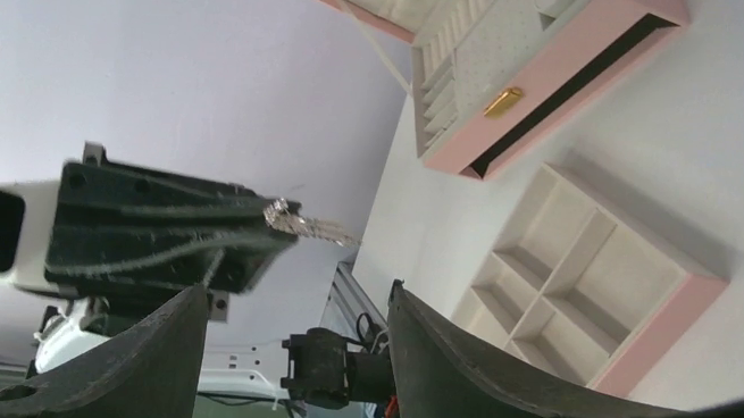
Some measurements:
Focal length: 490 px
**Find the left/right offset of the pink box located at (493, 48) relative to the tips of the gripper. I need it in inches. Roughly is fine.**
right 7

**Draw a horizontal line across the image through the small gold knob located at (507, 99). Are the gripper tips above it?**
no

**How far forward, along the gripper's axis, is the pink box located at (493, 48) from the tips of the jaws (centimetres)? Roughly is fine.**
32

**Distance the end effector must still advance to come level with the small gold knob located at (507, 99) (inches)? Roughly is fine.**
11

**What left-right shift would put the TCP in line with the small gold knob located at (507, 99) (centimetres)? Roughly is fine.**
right 18

